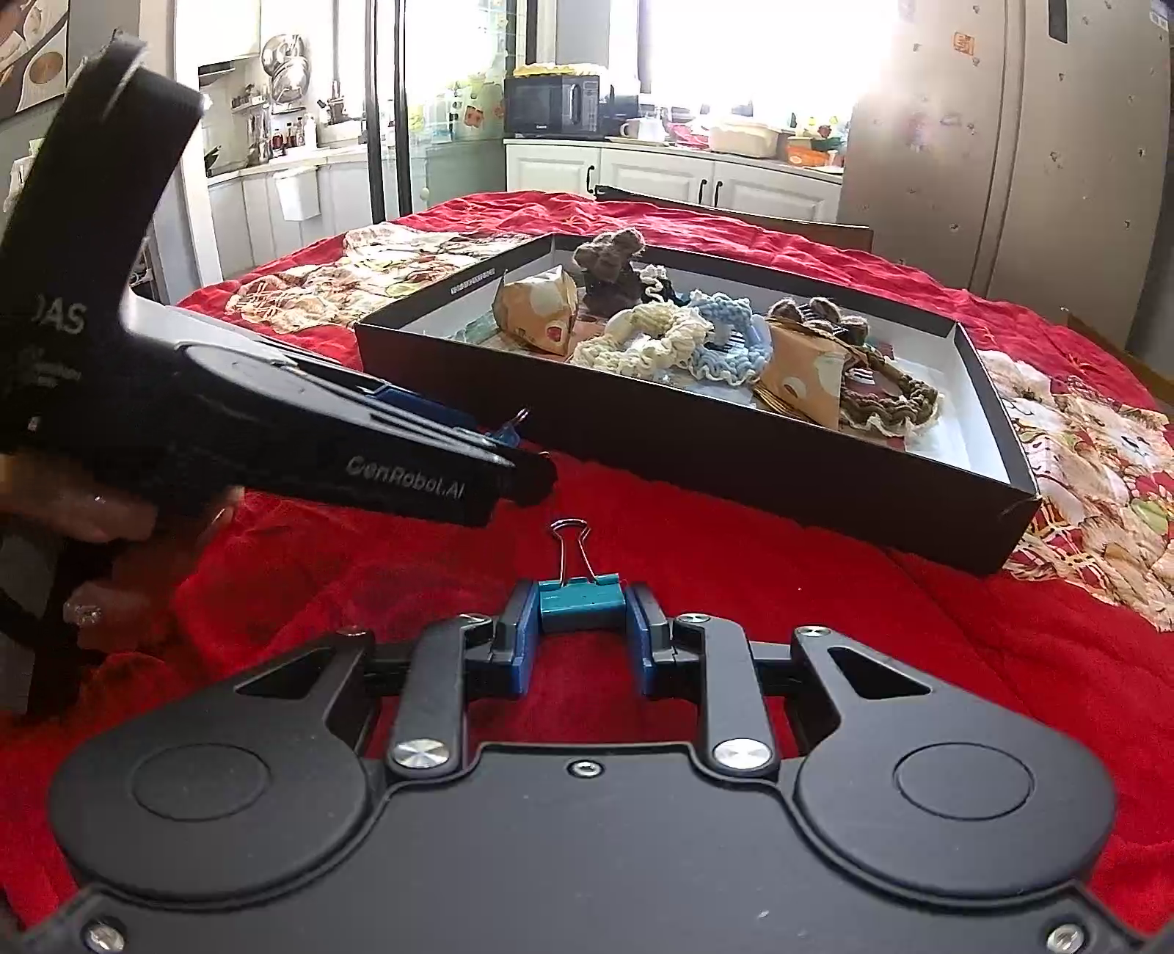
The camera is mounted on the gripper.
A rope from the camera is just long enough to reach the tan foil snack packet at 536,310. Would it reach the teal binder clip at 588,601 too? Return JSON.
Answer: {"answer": "yes"}
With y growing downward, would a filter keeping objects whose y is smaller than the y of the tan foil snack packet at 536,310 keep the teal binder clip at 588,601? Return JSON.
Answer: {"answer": "no"}
